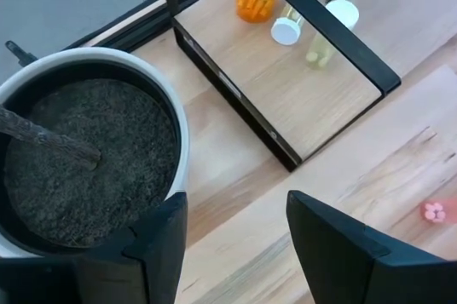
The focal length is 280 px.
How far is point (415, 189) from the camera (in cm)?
28.0
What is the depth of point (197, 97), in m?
0.31
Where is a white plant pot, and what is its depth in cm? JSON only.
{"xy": [8, 249], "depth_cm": 14.6}
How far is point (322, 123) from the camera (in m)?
0.25
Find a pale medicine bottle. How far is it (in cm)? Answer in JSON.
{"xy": [287, 25], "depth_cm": 25.3}
